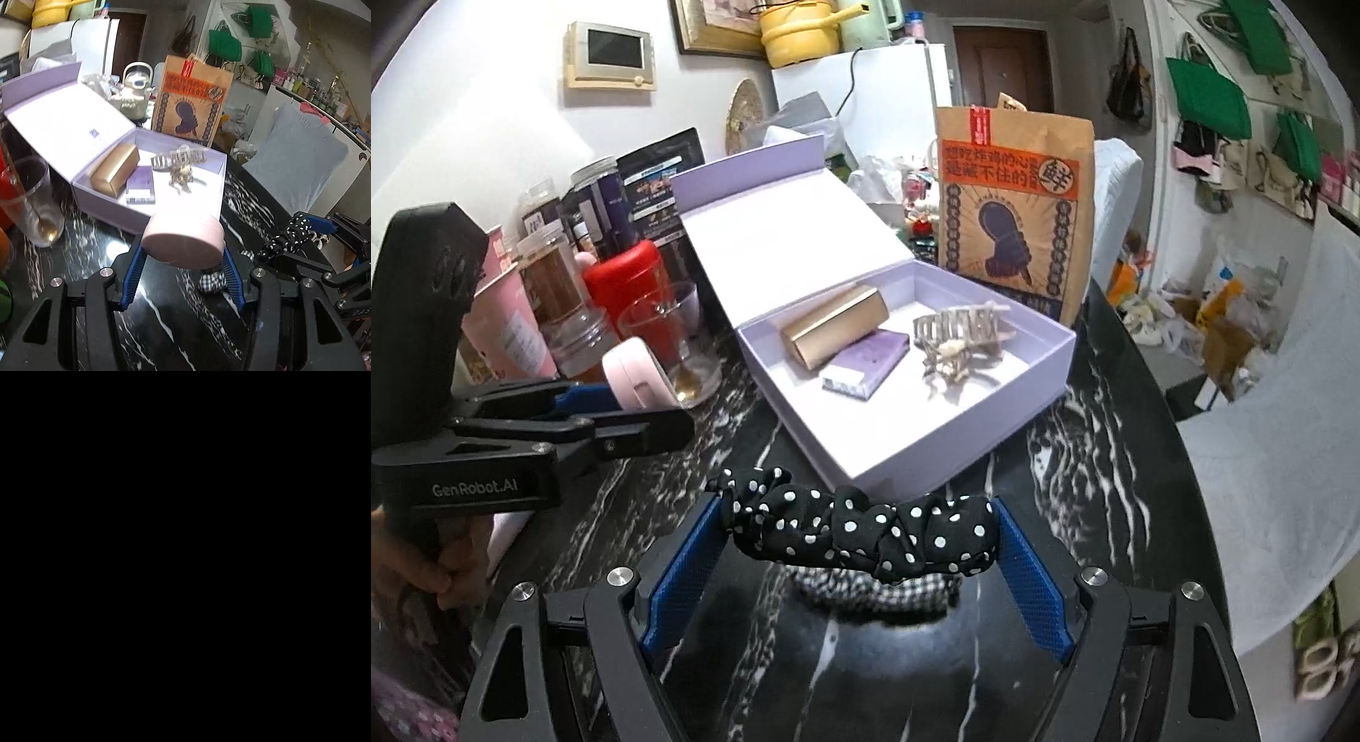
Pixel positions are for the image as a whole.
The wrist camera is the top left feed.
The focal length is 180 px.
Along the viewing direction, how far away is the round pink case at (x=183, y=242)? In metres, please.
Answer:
0.087 metres
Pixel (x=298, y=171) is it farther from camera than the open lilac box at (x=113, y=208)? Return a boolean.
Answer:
True
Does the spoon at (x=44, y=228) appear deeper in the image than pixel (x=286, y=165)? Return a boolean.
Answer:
False
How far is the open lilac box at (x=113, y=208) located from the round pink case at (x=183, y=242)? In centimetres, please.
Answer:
16.9 centimetres
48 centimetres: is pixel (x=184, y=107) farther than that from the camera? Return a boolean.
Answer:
False
